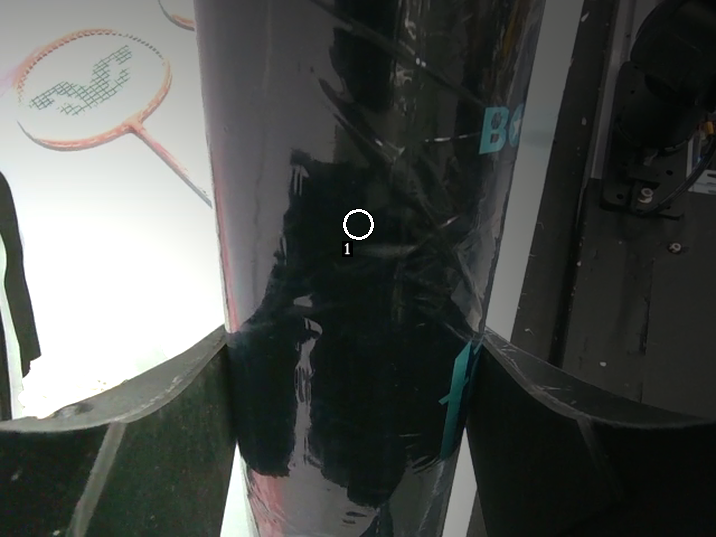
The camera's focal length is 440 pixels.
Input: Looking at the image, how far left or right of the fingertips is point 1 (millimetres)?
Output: right: 1 millimetre
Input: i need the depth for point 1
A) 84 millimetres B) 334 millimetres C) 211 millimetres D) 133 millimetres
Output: A
